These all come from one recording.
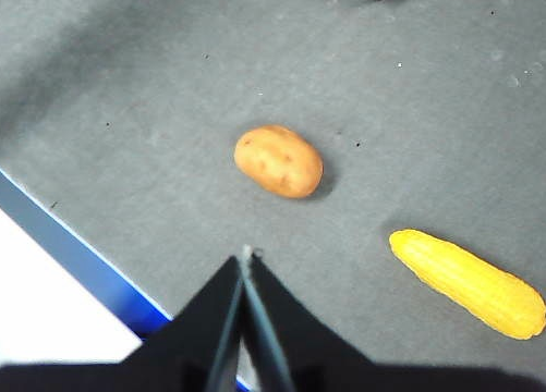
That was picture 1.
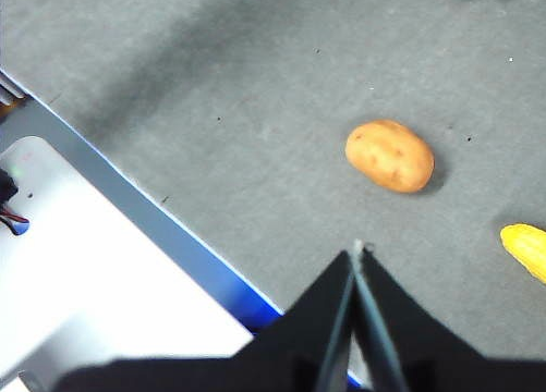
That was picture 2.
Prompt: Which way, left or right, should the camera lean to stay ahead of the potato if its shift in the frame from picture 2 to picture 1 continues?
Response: Left

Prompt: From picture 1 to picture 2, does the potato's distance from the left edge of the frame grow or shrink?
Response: Grow

